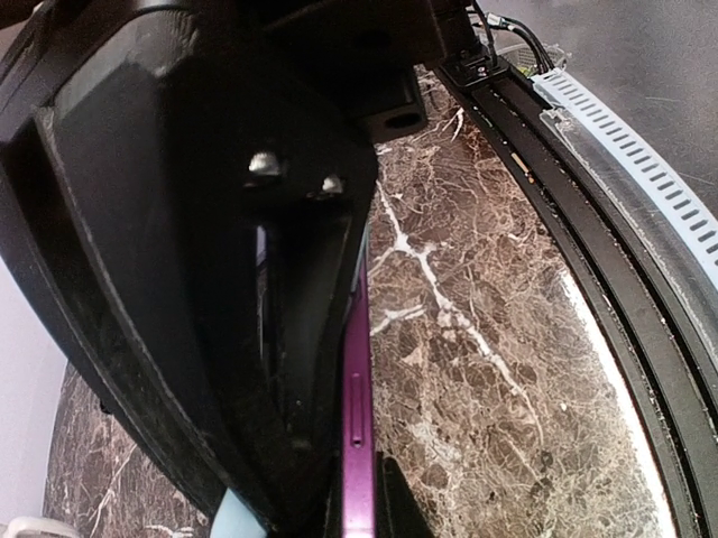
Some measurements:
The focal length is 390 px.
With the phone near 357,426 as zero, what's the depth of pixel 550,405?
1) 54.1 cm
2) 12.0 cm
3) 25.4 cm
2
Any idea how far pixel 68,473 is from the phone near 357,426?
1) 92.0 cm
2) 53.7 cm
2
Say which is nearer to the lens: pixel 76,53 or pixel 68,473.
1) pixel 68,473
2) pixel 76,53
2
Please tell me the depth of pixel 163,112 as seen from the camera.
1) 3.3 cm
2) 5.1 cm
1
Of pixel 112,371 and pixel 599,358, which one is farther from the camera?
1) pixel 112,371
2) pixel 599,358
2
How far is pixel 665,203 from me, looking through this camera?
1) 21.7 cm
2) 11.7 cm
1
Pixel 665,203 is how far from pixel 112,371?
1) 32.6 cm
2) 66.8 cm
1
